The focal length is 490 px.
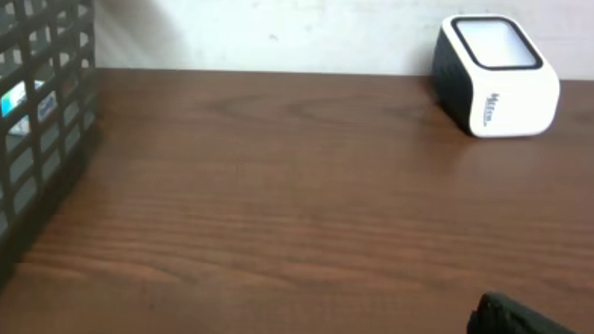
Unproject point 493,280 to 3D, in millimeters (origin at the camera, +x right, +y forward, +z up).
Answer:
(129, 350, -75)

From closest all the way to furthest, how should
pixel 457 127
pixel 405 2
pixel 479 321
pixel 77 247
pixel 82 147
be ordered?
1. pixel 479 321
2. pixel 77 247
3. pixel 82 147
4. pixel 457 127
5. pixel 405 2

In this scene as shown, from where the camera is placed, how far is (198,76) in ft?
1.908

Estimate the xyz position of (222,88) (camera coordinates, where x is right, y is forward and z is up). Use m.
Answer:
(-0.086, 0.559, 0.091)

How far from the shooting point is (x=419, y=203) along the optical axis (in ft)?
1.358

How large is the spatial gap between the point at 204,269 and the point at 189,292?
2.2cm

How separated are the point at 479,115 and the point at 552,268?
0.562 ft

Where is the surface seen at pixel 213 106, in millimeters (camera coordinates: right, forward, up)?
(-91, 522, 65)

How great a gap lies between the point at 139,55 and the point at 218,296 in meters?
0.370

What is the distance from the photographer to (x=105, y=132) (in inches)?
18.24

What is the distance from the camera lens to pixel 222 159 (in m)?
0.442

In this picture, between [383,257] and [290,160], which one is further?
[290,160]

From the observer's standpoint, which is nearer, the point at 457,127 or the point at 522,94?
the point at 522,94

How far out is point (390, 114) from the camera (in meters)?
0.538

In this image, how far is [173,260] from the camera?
13.20 inches

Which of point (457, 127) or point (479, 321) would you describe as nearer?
point (479, 321)

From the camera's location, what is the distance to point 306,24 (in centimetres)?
57.5

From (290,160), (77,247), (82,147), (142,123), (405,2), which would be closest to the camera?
(77,247)

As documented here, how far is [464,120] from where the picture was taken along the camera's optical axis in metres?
0.506

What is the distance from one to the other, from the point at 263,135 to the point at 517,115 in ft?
0.792

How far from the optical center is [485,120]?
1.618ft

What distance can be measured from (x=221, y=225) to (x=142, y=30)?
1.007 ft

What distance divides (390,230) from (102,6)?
407 millimetres
